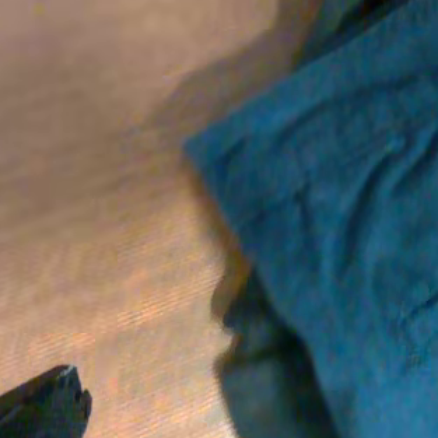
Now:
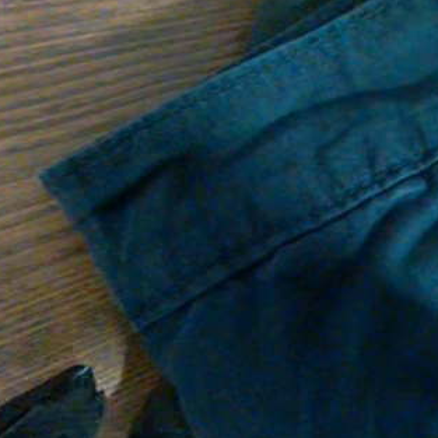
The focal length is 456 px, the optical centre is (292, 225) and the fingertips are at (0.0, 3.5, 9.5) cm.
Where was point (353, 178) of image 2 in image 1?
[359, 139]
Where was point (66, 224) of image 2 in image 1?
[194, 177]
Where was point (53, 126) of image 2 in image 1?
[183, 121]
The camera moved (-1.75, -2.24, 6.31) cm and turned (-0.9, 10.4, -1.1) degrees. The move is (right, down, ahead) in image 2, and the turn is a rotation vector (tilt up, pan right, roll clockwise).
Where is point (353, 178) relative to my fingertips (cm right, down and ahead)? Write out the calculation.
In image 1: (359, 139)
Lens distortion: small
With the camera's turn undone = (359, 139) rotated by (0.9, -10.4, 1.1) degrees = (278, 133)
Shift in x = 278 - 353 = -75 px
Pixels from centre = 278 - 292 = -14 px
Depth = (focal length * move right - pixels from centre * move ahead) / shift = (456 * (-1.75) - (-14) * 6.31) / (-75) = (-798 - (-88.34)) / (-75) = -709.66 / (-75) = 9.5 cm
Right of the camera = (x - centre x) * depth / focal length = (353 - 292) * 9.5 / 456 = 1.3 cm
Down from the camera = (y - centre y) * depth / focal length = (178 - 225) * 9.5 / 456 = -1.0 cm
Offset = (right, down, depth) - fingertips = (1.3, -1.0, 9.5) - (0.0, 3.5, 9.5) = (1.3, -4.5, 0.0) cm
Between the fingers? no
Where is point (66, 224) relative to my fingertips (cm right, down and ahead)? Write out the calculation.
In image 1: (194, 177)
Lens distortion: small
With the camera's turn undone = (194, 177) rotated by (0.9, -10.4, 1.1) degrees = (104, 164)
Shift in y = 164 - 224 = -60 px
Pixels from centre = 164 - 225 = -61 px
Depth = (focal length * move down - pixels from centre * move ahead) / shift = (456 * (-2.24) - (-61) * 6.31) / (-60) = (-1021.44 - (-384.91)) / (-60) = -636.53 / (-60) = 10.6 cm
Right of the camera = (x - centre x) * depth / focal length = (66 - 292) * 10.6 / 456 = -5.3 cm
Down from the camera = (y - centre y) * depth / focal length = (224 - 225) * 10.6 / 456 = 0.0 cm
Offset = (right, down, depth) - fingertips = (-5.3, 0.0, 10.6) - (0.0, 3.5, 9.5) = (-5.3, -3.5, 1.1) cm
Between the fingers? no
